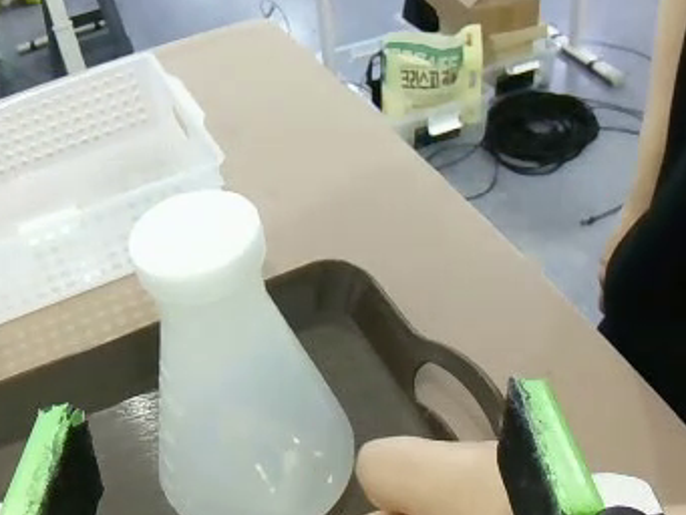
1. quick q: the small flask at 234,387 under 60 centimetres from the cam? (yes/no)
Yes.
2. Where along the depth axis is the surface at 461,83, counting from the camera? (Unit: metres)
Its depth is about 1.878 metres.
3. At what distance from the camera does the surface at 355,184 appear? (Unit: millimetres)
Its depth is about 569 millimetres.
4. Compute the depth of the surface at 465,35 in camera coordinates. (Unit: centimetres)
I'd estimate 181.2 centimetres.
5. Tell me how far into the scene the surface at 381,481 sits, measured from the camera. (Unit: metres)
The camera is 0.221 metres from the surface at 381,481.
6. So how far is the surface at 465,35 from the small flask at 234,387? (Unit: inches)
They're about 66.4 inches apart.
